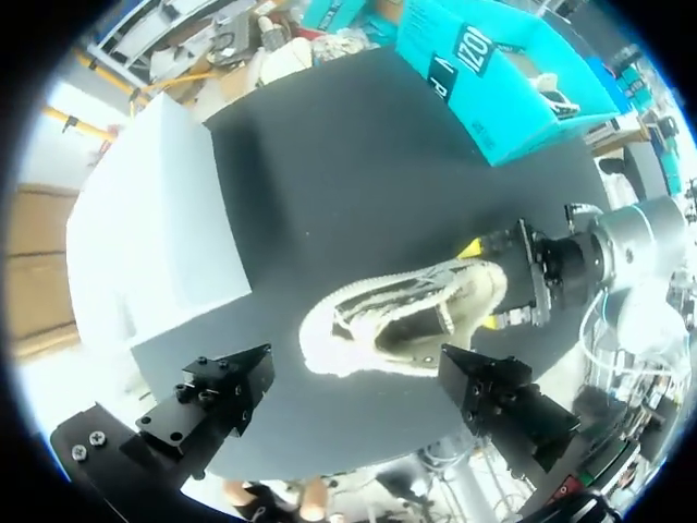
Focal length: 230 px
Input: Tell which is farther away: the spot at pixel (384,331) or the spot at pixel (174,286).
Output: spot at pixel (384,331)
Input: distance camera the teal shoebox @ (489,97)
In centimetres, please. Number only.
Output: 19.4
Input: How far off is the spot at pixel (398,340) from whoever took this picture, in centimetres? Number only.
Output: 29.1
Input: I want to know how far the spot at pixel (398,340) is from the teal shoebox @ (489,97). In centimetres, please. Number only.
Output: 34.7
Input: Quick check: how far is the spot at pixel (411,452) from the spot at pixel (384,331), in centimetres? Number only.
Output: 24.7
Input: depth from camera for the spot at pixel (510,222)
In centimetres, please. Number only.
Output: 28.7
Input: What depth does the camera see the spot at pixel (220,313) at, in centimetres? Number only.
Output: 29.5
